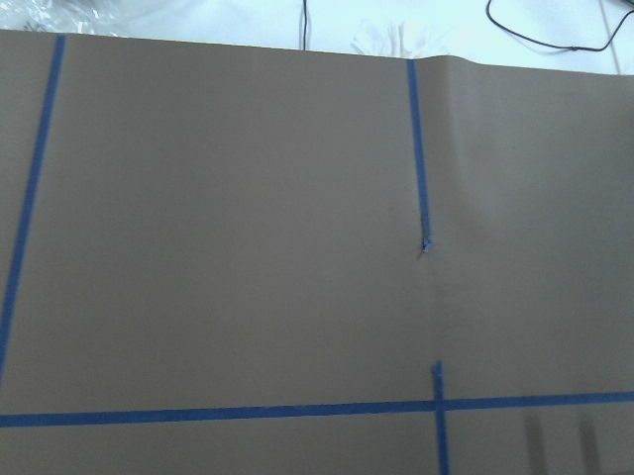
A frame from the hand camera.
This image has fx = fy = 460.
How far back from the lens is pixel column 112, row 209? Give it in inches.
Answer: 17.9
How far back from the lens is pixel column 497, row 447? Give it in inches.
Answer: 17.6
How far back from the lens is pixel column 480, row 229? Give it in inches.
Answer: 20.2
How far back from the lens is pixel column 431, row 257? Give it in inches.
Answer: 19.4
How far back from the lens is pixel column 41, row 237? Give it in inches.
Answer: 17.2
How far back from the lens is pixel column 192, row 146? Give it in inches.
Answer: 19.2
